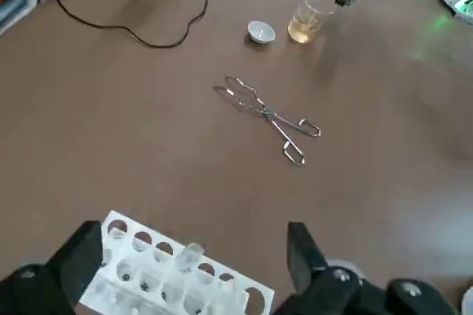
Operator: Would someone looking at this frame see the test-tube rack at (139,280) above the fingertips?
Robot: No.
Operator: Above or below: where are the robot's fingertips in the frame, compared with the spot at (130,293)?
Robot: The robot's fingertips appear above the spot at (130,293) in the frame.
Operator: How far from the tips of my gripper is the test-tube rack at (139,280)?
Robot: Close to 24.6cm.
